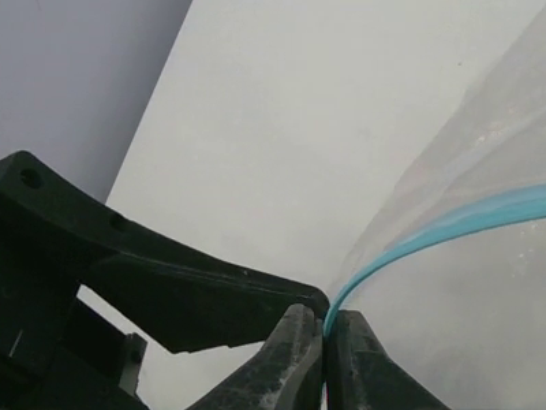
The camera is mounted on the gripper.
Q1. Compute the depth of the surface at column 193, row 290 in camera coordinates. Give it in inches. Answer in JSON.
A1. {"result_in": 8.7}

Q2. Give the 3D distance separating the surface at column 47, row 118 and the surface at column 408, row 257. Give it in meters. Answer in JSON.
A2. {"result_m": 0.441}

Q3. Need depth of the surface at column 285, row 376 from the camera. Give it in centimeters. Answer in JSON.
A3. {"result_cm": 9.5}

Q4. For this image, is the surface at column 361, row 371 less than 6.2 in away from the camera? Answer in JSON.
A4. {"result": true}

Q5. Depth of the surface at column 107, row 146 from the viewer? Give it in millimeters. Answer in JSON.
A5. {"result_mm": 681}

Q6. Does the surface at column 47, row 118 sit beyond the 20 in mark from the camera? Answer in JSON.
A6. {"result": true}

